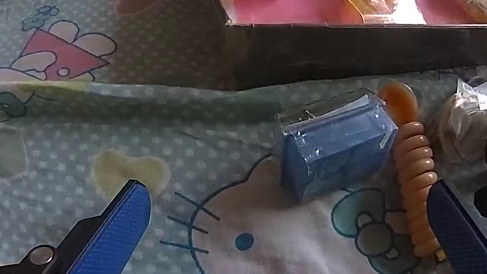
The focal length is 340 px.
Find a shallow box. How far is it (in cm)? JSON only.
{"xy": [288, 36], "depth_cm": 13.5}
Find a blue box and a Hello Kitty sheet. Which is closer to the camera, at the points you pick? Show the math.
Blue box: pixel (334, 141), depth ≈ 11.8 cm
Hello Kitty sheet: pixel (31, 56), depth ≈ 15.1 cm
Comparison: 11.8 < 15.1
Closer: blue box
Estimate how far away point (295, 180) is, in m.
0.122
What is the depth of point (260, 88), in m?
0.145
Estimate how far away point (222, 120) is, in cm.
14.3
